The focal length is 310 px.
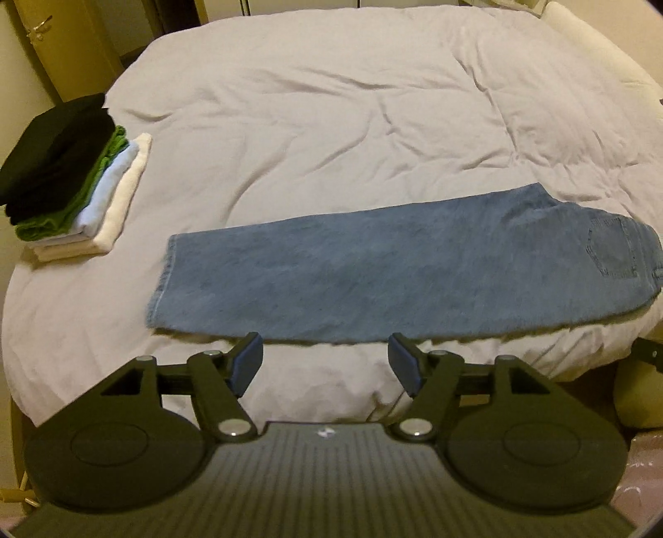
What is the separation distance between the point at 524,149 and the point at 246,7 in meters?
2.09

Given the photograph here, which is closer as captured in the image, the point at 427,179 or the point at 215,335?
the point at 215,335

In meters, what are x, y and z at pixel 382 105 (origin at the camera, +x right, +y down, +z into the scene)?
(0.128, -0.369, 0.627)

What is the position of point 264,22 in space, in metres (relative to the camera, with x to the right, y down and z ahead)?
(-0.236, -0.938, 0.893)

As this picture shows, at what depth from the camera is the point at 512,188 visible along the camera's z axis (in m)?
0.52

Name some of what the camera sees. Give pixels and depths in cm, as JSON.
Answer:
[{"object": "jeans", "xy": [373, 281], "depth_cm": 41.4}, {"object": "pale duvet", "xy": [331, 124], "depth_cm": 59.2}]

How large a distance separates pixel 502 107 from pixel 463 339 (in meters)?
0.62

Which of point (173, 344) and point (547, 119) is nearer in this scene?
point (173, 344)

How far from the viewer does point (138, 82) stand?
29.42 inches

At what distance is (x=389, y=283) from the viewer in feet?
1.35

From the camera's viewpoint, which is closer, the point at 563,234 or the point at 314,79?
the point at 563,234

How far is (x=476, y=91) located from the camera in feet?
2.15

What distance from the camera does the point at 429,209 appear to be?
44.9 cm

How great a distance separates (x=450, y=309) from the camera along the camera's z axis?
1.279 feet

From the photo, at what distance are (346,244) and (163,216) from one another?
1.089 feet

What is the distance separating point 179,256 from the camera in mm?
447

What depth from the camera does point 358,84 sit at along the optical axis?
659 mm

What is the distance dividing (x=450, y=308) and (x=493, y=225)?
165mm
